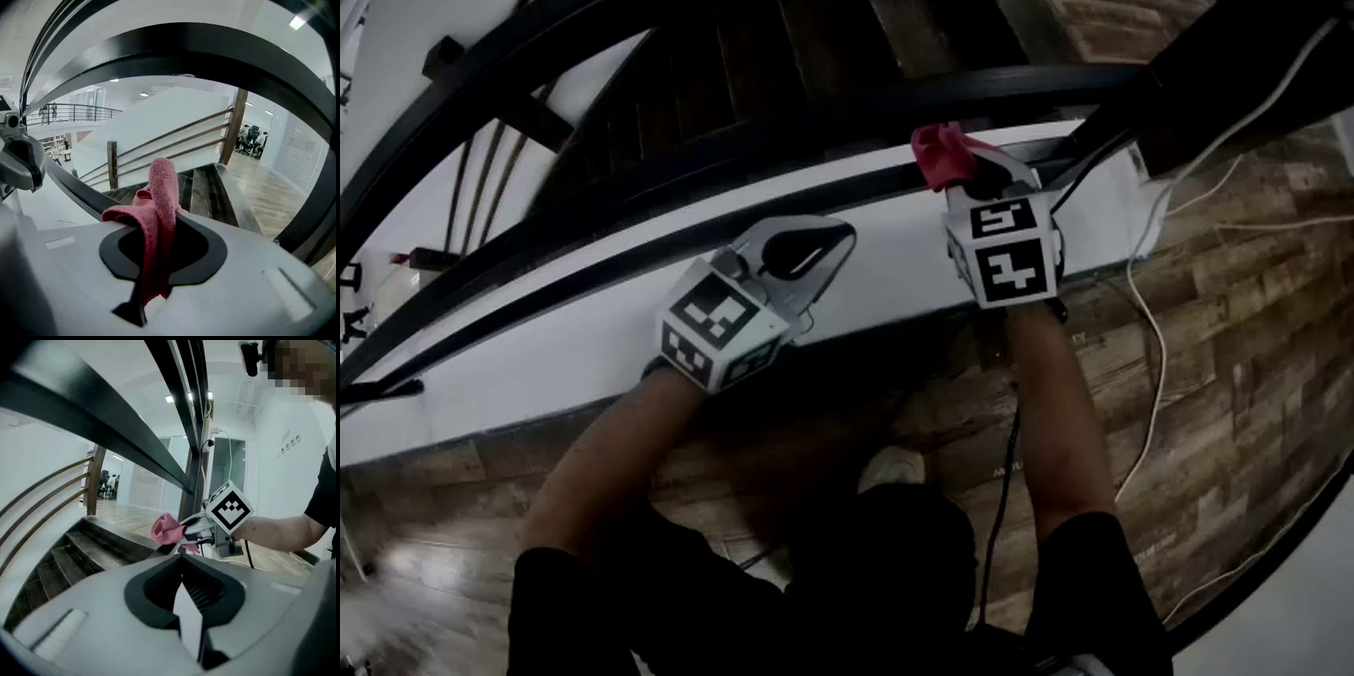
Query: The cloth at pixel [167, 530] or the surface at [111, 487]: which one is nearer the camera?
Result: Looking at the cloth at pixel [167, 530] and the surface at [111, 487], what sits nearer the lens is the cloth at pixel [167, 530].
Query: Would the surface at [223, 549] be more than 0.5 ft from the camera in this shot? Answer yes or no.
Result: yes
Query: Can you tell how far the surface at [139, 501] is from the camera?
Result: The image puts the surface at [139, 501] at a depth of 9.7 ft.
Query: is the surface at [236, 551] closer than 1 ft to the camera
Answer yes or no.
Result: yes
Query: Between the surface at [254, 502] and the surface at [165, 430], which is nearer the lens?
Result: Checking the surface at [165, 430] against the surface at [254, 502], the one with less depth is the surface at [254, 502].
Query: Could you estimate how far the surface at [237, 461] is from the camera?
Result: Measured from the camera, the surface at [237, 461] is 6.6 ft away.
